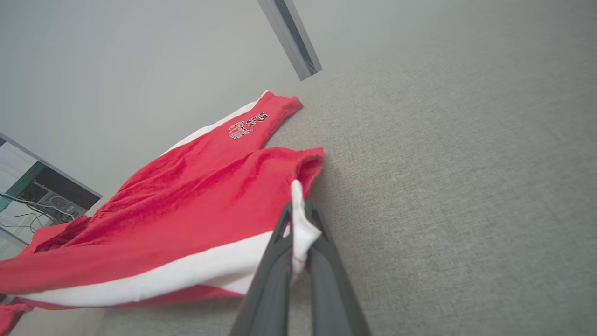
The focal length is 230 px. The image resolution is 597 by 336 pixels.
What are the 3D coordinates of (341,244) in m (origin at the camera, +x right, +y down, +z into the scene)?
(0.030, 0.039, 0.155)

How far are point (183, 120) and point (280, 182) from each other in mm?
694

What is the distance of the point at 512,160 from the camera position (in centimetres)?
13.4

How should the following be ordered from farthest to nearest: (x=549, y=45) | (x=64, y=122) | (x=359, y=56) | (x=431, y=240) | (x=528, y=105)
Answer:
(x=64, y=122), (x=359, y=56), (x=549, y=45), (x=528, y=105), (x=431, y=240)

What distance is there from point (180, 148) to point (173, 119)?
0.47 metres

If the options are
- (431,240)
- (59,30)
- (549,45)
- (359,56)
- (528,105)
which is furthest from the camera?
(59,30)

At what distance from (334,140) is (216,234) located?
137 millimetres

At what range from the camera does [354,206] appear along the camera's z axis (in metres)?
0.17

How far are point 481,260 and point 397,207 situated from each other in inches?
2.05

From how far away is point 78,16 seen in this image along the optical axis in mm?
533

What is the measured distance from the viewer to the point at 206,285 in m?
0.15

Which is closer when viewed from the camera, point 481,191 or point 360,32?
point 481,191

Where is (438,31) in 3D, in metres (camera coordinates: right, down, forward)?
(0.176, -0.194, 0.279)

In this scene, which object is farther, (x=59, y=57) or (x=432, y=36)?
(x=59, y=57)

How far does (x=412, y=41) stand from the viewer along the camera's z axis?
291 millimetres

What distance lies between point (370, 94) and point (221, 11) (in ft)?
1.70

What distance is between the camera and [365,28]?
1.933 ft

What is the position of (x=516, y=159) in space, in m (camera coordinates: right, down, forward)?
(0.132, -0.016, 0.134)

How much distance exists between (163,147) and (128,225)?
65.5 cm

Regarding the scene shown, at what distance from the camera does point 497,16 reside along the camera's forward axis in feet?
0.80

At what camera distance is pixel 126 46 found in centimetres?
58.9

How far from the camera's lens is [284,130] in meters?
0.29
